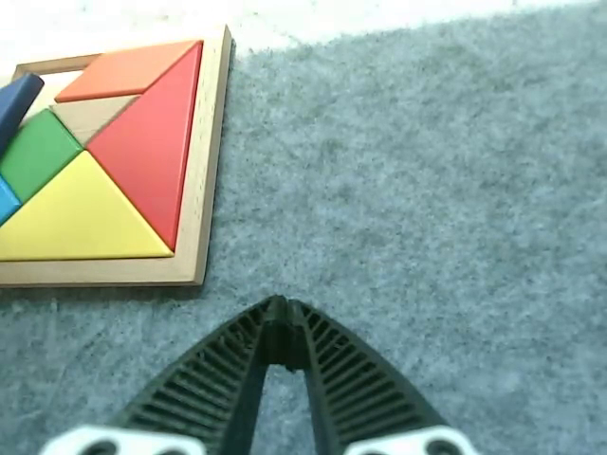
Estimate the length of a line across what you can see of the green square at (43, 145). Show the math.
Real span: about 3.4 cm
Edge pixels: (6, 180), (64, 127)
Span in pixels = sqrt((64 - 6)^2 + (180 - 127)^2) = 79 px
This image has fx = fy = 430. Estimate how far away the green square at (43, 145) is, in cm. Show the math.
Distance = focal length * real span / span in pixels = 430 * 3.4 / 79 = 18.5 cm
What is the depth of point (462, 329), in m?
0.142
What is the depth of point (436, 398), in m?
0.138
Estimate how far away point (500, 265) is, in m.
0.146
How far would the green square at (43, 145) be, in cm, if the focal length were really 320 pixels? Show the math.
Distance = focal length * real span / span in pixels = 320 * 3.4 / 79 = 13.8 cm
